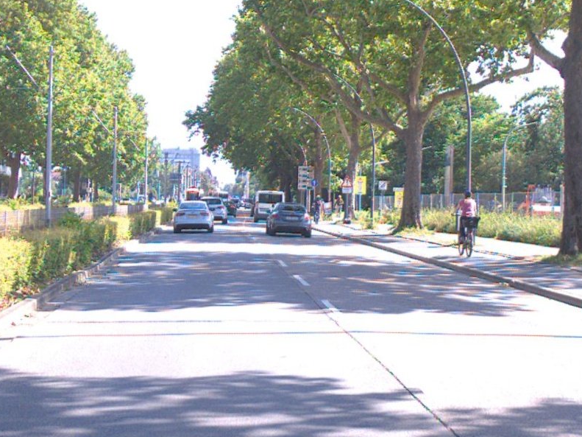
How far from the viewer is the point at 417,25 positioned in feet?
158

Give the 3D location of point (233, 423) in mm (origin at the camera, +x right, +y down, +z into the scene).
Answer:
(-402, 1357, 8286)

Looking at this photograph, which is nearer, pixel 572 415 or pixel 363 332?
pixel 572 415

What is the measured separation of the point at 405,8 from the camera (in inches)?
1796

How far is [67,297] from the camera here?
771 inches

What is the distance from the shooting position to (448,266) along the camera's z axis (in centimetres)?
3047

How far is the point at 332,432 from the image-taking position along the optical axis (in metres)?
8.08

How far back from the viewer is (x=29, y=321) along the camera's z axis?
15551 millimetres

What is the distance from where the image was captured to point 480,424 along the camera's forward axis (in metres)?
8.39

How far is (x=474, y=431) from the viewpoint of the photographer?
820cm

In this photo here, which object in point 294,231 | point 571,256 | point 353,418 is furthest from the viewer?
point 294,231

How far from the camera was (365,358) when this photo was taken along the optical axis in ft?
39.3

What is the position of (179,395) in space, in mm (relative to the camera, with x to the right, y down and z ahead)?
(-895, 1351, 9513)

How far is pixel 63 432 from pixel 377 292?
42.9 ft

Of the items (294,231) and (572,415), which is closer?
(572,415)

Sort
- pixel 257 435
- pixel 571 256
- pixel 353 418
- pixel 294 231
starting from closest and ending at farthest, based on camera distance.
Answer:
pixel 257 435
pixel 353 418
pixel 571 256
pixel 294 231

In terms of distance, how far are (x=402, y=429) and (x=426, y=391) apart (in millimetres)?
1590

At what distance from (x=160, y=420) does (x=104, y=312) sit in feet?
27.3

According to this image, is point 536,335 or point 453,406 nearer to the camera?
point 453,406

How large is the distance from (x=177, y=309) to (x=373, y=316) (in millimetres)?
2861

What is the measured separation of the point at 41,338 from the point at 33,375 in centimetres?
295

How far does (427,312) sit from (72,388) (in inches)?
329

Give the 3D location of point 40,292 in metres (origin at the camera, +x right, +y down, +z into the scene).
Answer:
(-3.84, 1.08, 18.11)
